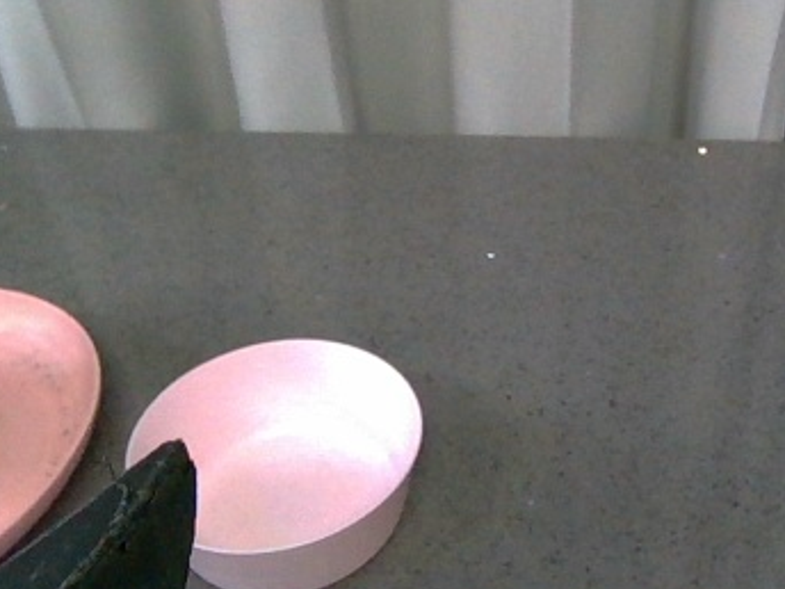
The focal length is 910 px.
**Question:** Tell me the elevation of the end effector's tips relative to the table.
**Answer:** approx. 9.3 in

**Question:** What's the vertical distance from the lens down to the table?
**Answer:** approx. 12.2 in

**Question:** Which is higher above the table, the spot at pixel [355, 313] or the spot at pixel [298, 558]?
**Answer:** the spot at pixel [298, 558]

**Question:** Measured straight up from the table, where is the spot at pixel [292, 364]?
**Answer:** approx. 1.3 in

